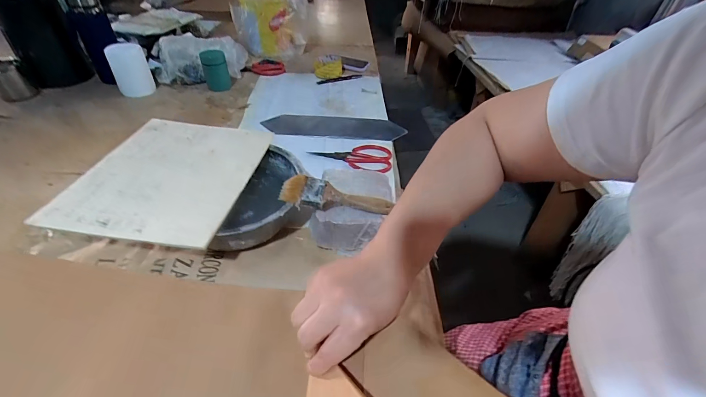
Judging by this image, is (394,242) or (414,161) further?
(414,161)

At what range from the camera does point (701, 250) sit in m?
0.18

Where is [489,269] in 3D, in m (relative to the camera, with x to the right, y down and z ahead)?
(0.540, 0.280, 1.298)

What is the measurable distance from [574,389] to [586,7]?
84.72 inches

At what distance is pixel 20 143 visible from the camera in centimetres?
69.1

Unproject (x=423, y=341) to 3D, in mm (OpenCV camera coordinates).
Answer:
(62, 126, 290)

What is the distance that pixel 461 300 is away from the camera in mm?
1314

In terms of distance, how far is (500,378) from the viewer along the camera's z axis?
359mm

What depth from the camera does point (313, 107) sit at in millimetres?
852

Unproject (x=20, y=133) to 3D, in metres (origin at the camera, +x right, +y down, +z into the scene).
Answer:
(-0.727, -0.141, 0.716)

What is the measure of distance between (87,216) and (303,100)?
55.8cm

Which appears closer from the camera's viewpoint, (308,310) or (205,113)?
(308,310)

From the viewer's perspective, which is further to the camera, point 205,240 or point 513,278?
point 513,278

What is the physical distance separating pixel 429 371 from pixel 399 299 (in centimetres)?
6.2

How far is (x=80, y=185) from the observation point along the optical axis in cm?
46.6

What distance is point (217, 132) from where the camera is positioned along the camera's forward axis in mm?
595

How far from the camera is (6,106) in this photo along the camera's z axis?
791 mm

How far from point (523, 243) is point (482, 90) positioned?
2.358 ft

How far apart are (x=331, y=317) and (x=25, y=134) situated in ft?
2.86

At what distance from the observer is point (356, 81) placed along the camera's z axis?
1000 mm

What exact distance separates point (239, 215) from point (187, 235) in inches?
2.98

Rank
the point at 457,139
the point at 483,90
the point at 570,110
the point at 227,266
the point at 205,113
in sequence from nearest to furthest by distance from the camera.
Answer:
the point at 570,110 → the point at 457,139 → the point at 227,266 → the point at 205,113 → the point at 483,90

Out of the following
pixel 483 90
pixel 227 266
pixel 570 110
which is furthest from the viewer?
pixel 483 90
